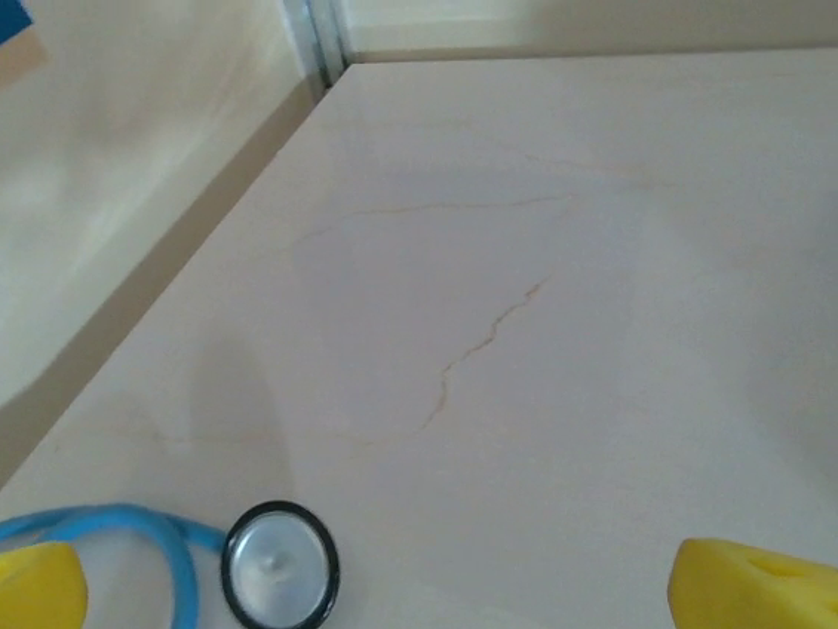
- If the gripper were to line up with the blue stethoscope at (279, 570), would it shift left or right?
- Left
- What forward advance puts the fingertips level with the blue stethoscope at (279, 570)?
- 8.1 cm
